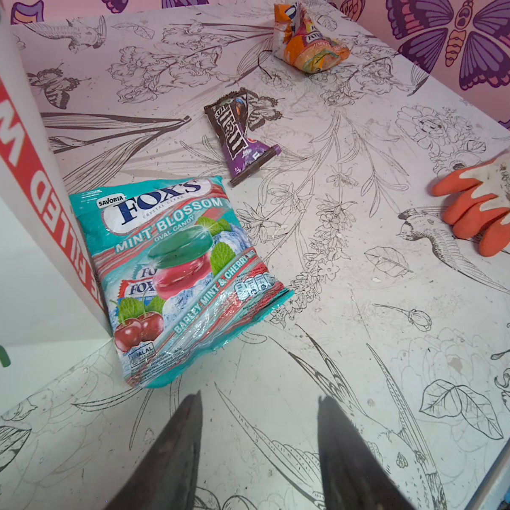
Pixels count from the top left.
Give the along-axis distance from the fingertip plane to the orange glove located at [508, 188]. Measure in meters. ~0.285 meters.
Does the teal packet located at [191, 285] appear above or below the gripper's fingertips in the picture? Above.
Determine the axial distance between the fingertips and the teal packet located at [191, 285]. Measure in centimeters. ~11.1 centimeters.
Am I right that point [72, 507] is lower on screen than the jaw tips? Yes.
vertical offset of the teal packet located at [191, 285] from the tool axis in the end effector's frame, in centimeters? Down by 2.7 centimeters.
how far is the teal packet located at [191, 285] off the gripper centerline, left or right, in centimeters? Left by 5.1 centimeters.
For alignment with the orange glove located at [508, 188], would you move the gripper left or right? Right.
